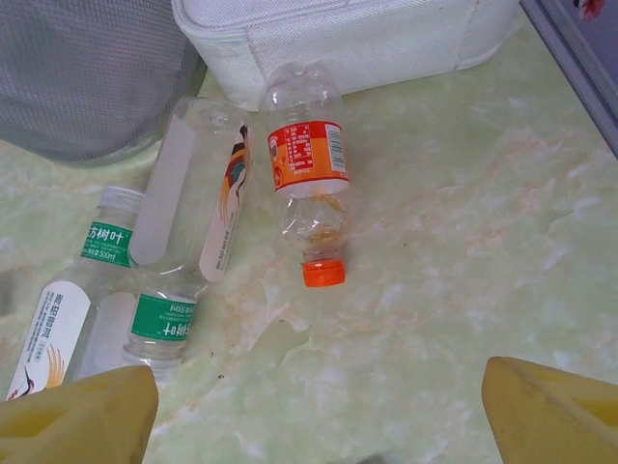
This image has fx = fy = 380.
orange-capped bottle visible: yep
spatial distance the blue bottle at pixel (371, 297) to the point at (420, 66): not in frame
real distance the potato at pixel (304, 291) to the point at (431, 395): potato not visible
